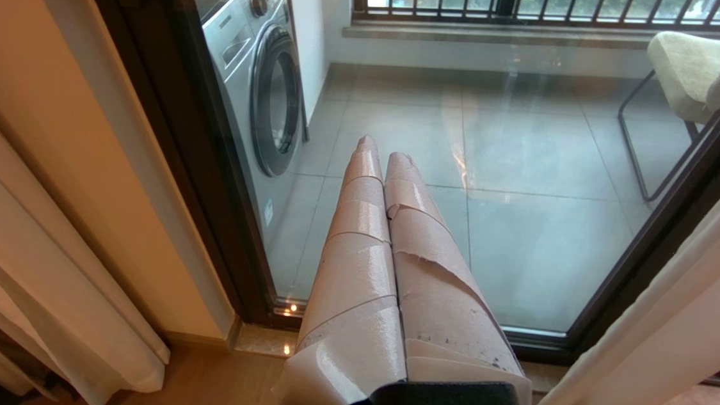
depth reading for point column 56, row 247 (metres)	0.683
point column 103, row 233 behind point column 143, row 86 (depth) (metres)	0.174
camera range to point column 54, row 14 (metres)	0.433
farther from lens, point column 214, row 302 or point column 670, row 192	point column 214, row 302
measured depth of point column 715, row 401 (metres)	1.125
